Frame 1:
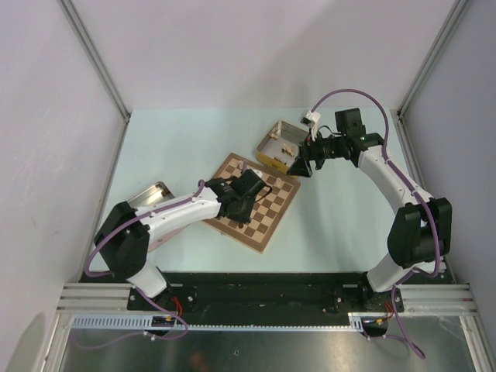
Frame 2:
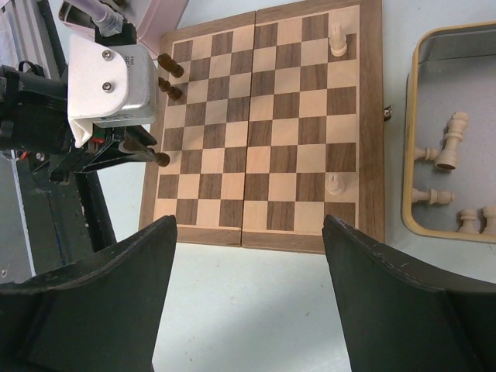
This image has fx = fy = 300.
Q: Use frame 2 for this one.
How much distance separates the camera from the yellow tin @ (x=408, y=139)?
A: From where the picture was taken, the yellow tin @ (x=408, y=139) is about 27.2 cm away.
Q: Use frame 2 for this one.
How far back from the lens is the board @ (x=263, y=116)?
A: The board @ (x=263, y=116) appears at a camera distance of 34.3 cm.
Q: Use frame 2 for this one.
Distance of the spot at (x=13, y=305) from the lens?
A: From where the picture was taken, the spot at (x=13, y=305) is about 4.9 cm away.
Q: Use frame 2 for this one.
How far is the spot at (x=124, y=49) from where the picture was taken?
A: The photo places the spot at (x=124, y=49) at a depth of 16.8 cm.
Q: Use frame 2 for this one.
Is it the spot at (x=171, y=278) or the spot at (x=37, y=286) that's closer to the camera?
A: Of the spot at (x=37, y=286) and the spot at (x=171, y=278), the one nearer the lens is the spot at (x=37, y=286).
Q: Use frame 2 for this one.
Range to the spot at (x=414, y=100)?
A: The range from the camera to the spot at (x=414, y=100) is 26.0 cm.
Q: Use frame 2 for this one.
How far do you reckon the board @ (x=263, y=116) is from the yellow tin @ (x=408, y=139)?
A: The Euclidean distance from the board @ (x=263, y=116) to the yellow tin @ (x=408, y=139) measures 15.1 cm.
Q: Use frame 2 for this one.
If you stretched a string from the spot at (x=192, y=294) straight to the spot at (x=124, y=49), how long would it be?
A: The distance from the spot at (x=192, y=294) to the spot at (x=124, y=49) is 28.6 cm.
